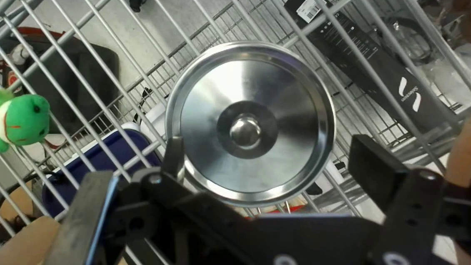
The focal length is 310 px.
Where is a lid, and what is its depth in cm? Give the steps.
Pixel: (213, 148)
Opposite edges: (174, 86), (327, 159)
Span in pixels = sqrt((327 - 174)^2 + (159 - 86)^2) = 170 px
True span ≈ 10.4 cm
Depth = focal length * true span / span in pixels = 310 * 10.4 / 170 = 19.0 cm
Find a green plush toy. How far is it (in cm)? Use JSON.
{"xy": [5, 119], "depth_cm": 21.3}
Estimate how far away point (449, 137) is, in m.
0.20
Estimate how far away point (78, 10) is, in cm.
96.2
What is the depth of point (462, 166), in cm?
16.9
